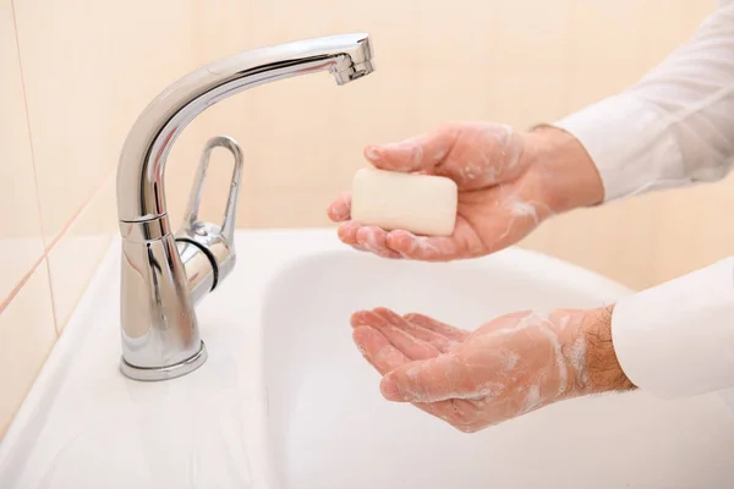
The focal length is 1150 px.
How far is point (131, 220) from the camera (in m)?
0.699
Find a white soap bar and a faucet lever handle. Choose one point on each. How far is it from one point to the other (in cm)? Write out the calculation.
White soap bar: pixel (405, 202), depth: about 82.2 cm
Faucet lever handle: pixel (209, 232), depth: about 79.6 cm
Offset in the image plane: about 13.8 cm
Depth offset = 82.2 - 79.6 = 2.6 cm
Total distance = sqrt(offset in the image plane^2 + depth offset^2) = sqrt(13.8^2 + 2.6^2) = 14.0 cm
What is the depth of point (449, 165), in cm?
88.8
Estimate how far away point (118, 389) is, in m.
0.725
